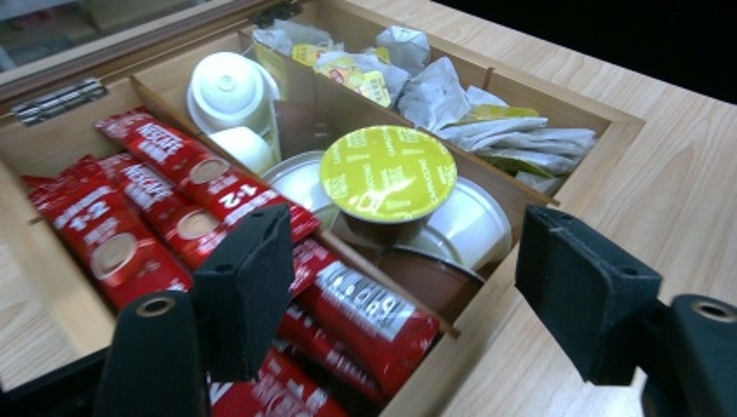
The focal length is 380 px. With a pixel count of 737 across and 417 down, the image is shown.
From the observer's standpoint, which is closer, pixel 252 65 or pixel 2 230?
pixel 2 230

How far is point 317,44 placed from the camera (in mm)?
260

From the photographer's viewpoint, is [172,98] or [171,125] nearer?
[171,125]

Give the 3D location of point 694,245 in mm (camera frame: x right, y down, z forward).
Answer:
(195, 22, 224)

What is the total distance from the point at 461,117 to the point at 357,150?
6.5 cm

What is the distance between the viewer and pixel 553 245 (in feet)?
0.265

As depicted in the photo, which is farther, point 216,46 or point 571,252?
point 216,46

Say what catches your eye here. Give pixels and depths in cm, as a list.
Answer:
- tabletop [661, 183]: 25.7 cm
- yellow-topped capsule [388, 172]: 14.3 cm
- red sachets [174, 216]: 14.2 cm

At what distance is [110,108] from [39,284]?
11.2 cm

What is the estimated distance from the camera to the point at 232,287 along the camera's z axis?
0.212 ft

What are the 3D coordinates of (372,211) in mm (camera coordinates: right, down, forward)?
(1, 1, 132)

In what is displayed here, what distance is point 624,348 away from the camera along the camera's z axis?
0.066 m

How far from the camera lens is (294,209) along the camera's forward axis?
0.137 m

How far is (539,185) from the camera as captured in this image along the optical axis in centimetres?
17.3

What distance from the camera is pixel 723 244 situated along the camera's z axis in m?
0.226

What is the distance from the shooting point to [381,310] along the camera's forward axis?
0.117m

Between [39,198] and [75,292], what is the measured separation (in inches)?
2.05

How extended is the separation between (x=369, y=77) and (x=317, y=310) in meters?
0.154
